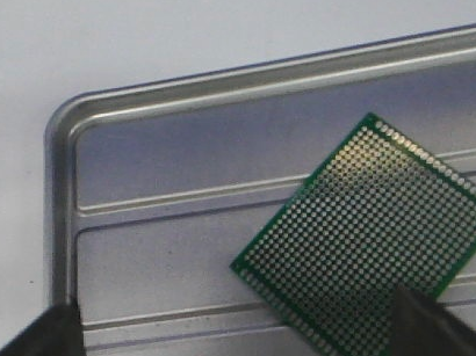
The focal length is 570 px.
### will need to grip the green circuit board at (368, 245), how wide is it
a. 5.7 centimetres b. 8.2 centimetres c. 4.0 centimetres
b.

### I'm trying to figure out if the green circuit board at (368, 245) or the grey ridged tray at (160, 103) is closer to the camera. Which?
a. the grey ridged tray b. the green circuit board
b.

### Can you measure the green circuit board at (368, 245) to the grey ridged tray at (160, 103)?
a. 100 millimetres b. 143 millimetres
a.

